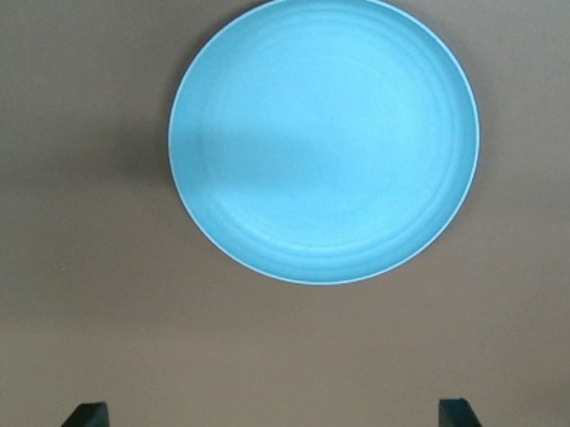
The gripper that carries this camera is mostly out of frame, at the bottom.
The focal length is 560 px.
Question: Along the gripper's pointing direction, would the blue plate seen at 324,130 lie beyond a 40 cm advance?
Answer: no

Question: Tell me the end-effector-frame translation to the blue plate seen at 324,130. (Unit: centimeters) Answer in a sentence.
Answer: The gripper should go 2 cm right, 8 cm up and 22 cm forward.

